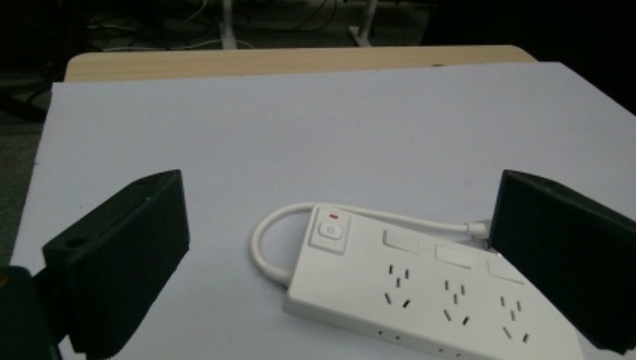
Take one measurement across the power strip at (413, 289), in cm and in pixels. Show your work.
Real size ~ 21.2 cm
Edges: (299, 256), (576, 337)
Size in pixels = sqrt((576 - 299)**2 + (337 - 256)**2) = 289 px
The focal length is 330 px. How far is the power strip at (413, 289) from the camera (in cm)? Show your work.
Distance = focal length * real size / size in pixels = 330 * 21.2 / 289 = 24.2 cm
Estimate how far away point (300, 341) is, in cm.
23.0
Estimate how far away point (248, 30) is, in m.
1.901
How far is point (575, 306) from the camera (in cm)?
7.2
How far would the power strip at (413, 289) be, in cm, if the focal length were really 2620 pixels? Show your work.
Distance = focal length * real size / size in pixels = 2620 * 21.2 / 289 = 192.2 cm
